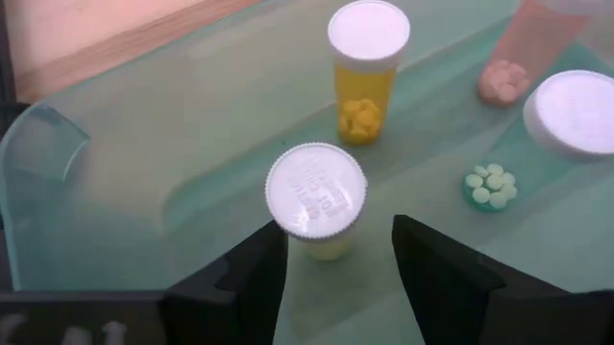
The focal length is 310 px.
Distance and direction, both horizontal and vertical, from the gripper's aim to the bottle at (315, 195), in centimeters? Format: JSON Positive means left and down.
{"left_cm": 0.9, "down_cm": -2.0}
